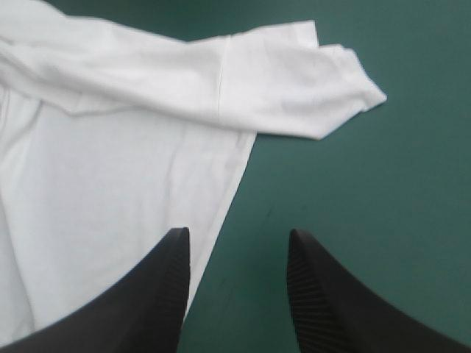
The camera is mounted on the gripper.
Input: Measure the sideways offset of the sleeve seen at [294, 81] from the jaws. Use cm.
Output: right by 6.4
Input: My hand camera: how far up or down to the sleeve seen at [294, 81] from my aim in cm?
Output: up by 1.1
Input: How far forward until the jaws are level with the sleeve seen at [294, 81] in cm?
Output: 30.3
